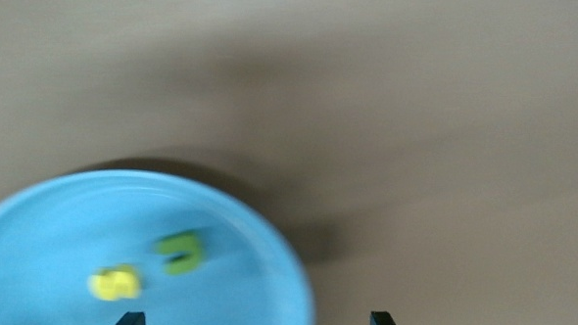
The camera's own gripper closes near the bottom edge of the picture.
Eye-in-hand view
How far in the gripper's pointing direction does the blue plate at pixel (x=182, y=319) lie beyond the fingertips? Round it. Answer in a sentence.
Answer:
The fingertips would come level with the blue plate at pixel (x=182, y=319) after a forward move of 7 centimetres.
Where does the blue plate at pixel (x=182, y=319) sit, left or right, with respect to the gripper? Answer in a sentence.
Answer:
In this image, the blue plate at pixel (x=182, y=319) sits on the gripper's left.
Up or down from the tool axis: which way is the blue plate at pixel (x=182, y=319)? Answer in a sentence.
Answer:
In the gripper's own frame, pointing straight at the blue plate at pixel (x=182, y=319) requires the gripper to move down.
